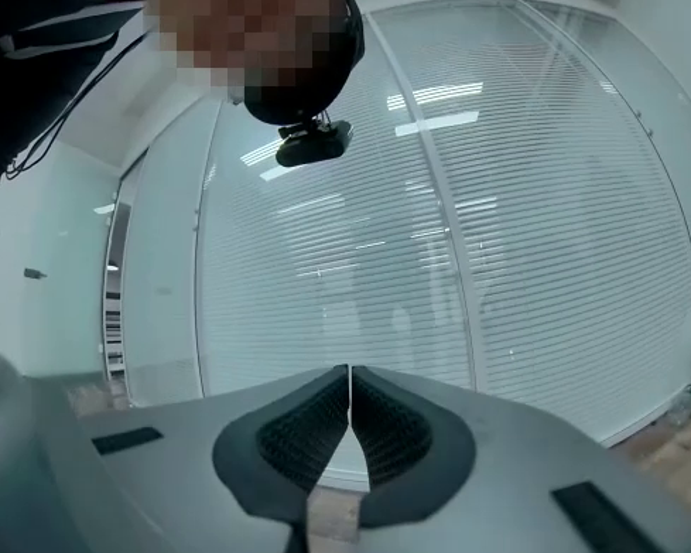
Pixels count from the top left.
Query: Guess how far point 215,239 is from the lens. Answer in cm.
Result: 80.3 cm
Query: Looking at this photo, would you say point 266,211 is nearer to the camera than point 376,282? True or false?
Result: false
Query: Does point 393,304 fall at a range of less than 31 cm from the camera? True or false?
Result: false
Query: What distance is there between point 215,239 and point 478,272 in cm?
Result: 94.8 cm
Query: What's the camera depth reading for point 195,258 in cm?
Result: 83.8 cm
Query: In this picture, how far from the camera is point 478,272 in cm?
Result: 50.3 cm
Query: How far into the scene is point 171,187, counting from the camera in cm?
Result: 98.6 cm
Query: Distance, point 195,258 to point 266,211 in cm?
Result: 42.7 cm
